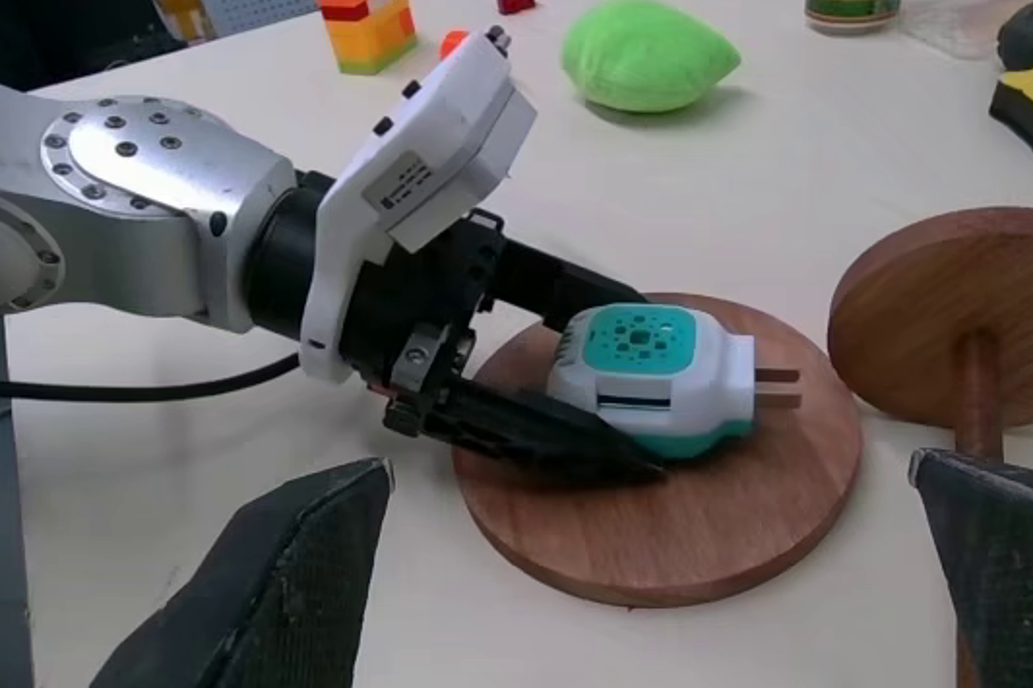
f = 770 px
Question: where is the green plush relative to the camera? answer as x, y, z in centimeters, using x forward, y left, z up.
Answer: (42.0, -3.1, 19.6)

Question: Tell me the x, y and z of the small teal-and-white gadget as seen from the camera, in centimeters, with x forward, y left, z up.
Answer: (22.7, -2.3, 1.2)

